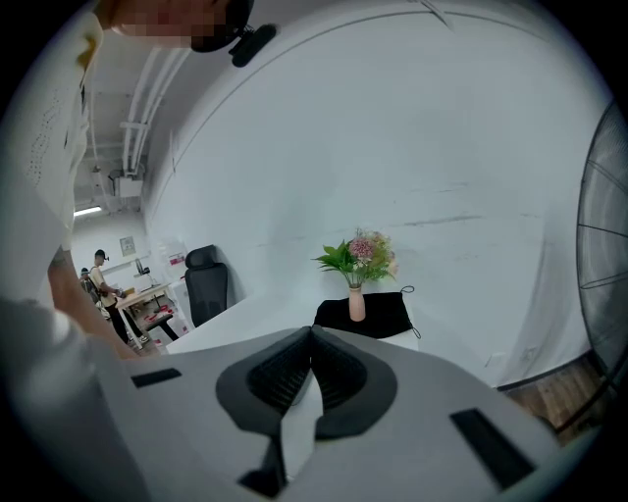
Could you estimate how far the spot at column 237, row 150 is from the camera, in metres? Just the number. 0.701
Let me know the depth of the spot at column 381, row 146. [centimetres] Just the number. 42.4
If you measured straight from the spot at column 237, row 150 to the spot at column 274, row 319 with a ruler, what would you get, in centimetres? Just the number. 92.3
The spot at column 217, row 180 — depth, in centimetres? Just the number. 83.6
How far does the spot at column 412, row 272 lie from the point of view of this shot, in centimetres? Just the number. 48.0
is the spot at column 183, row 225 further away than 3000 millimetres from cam no
